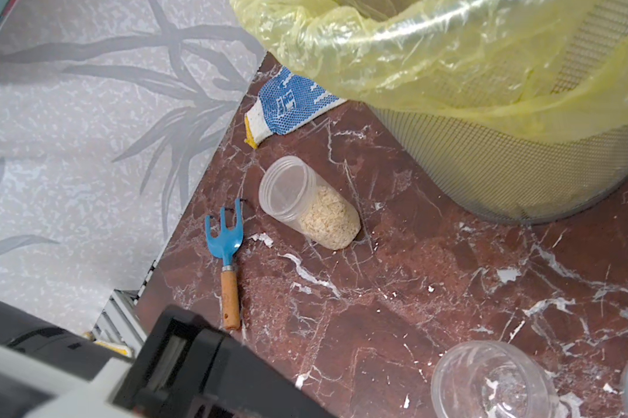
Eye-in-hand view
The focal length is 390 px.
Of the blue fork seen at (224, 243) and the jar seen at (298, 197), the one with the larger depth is the blue fork.
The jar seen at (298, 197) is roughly 0.059 m across.
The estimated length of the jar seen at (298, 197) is 0.126 m.
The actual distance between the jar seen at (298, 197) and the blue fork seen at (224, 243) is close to 0.210 m.
